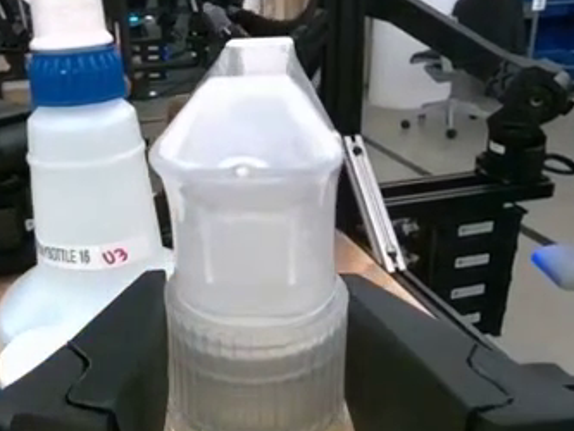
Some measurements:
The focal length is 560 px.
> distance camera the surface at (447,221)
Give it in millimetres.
709mm
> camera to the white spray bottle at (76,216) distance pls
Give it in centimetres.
18.5cm
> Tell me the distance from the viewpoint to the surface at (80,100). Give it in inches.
7.0in
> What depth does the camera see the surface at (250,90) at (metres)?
0.087m
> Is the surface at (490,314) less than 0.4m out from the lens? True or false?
false
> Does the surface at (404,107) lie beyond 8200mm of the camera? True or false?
false
